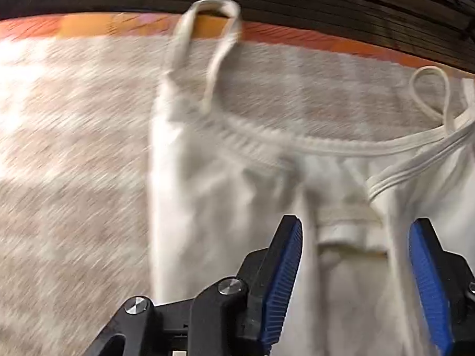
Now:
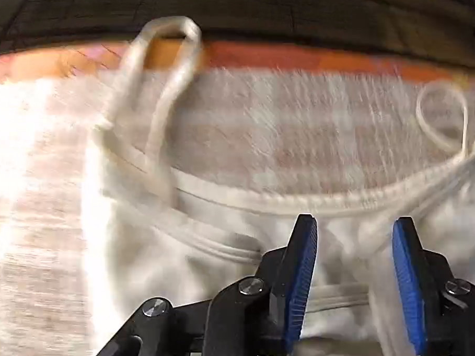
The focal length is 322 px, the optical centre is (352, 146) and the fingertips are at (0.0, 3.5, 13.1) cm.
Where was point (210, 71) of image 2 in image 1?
[248, 43]
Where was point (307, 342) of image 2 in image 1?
[327, 247]
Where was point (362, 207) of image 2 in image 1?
[370, 152]
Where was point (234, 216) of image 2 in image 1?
[275, 147]
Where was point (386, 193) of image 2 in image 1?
[388, 145]
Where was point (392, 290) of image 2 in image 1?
[396, 226]
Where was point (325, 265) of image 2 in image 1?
[342, 190]
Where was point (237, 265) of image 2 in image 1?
[282, 178]
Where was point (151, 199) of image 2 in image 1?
[215, 126]
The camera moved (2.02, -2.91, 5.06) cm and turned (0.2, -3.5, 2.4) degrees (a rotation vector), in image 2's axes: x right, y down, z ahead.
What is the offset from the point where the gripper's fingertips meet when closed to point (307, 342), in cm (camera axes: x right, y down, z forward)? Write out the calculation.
In image 1: (327, 247)
Lens distortion: too large to triangulate
Estimated depth ~ 11.9 cm
Right of the camera ~ -1.9 cm
Down from the camera ~ 8.4 cm
From the fingertips = (right, down, depth) - fingertips = (-1.9, 8.4, 11.9) - (0.0, 3.5, 13.1) = (-1.9, 4.9, -1.2) cm
Between the fingers? no
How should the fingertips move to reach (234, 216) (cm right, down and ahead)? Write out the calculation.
In image 1: (275, 147)
Lens distortion: small
Corrected for the turn = (275, 147) rotated by (-0.2, 3.5, -2.4) degrees = (296, 151)
Parallax in y = 151 - 216 = -65 px
Pixels from centre = 151 - 146 = 5 px
Depth = (focal length * move down - pixels from centre * move ahead) / parallax = (322 * (-2.91) - 5 * 5.06) / (-65) = (-937.02 - 25.3) / (-65) = -962.32 / (-65) = 14.8 cm
Right of the camera ~ -5.8 cm
Down from the camera ~ 3.4 cm
From the fingertips = (right, down, depth) - fingertips = (-5.8, 3.4, 14.8) - (0.0, 3.5, 13.1) = (-5.8, -0.1, 1.7) cm
Between the fingers? no
